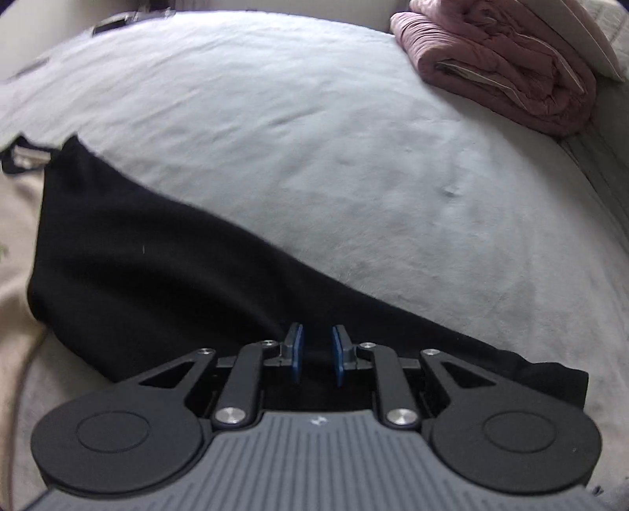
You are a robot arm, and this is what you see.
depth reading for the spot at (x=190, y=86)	338 millimeters
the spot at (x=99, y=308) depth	141 millimeters
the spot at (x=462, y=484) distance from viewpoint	36 millimeters
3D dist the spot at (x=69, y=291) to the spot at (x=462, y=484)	216 millimeters
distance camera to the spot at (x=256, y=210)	215 millimeters
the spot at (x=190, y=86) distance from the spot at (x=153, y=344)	371 millimeters
